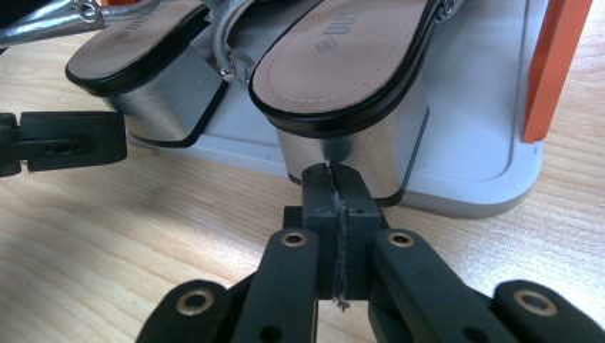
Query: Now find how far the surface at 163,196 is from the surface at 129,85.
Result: roughly 6.3 centimeters
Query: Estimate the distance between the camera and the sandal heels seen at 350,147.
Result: Its depth is about 9.0 centimeters.
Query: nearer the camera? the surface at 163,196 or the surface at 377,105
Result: Going with the surface at 377,105.
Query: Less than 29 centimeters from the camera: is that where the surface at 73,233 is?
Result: Yes.
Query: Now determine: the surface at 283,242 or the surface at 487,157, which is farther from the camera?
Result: The surface at 487,157 is farther.
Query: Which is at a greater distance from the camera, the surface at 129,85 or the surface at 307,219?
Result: The surface at 129,85 is further away.
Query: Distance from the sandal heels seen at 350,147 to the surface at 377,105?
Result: Estimated: 1.5 centimeters.
